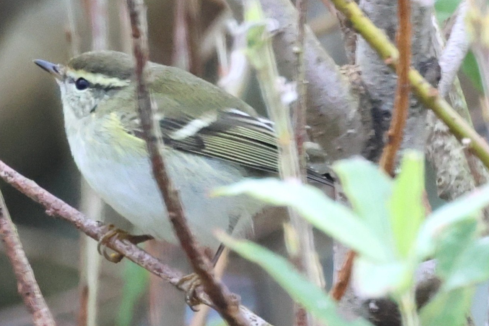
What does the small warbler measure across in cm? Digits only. 4.4
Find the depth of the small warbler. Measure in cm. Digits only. 35.6
